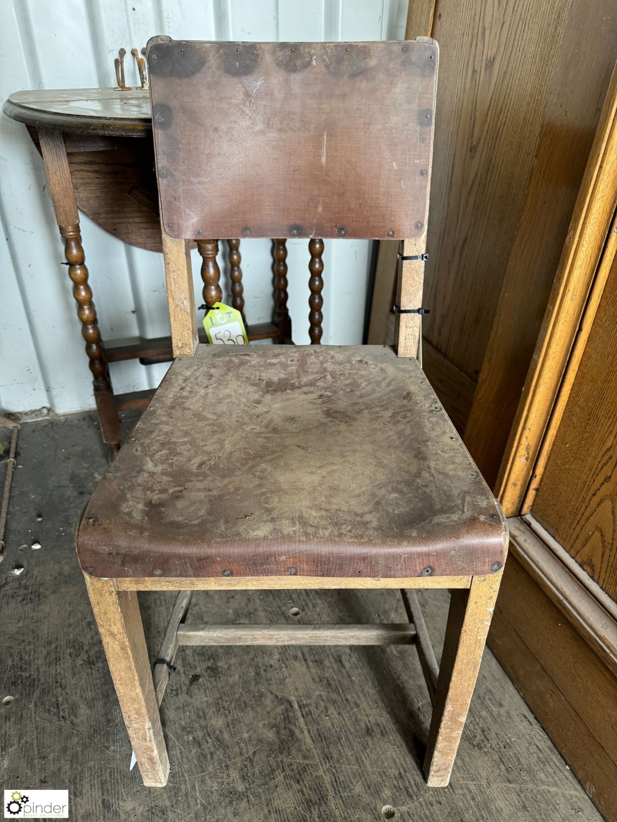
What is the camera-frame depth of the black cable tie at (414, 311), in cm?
93.8
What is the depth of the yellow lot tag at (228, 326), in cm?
106.5
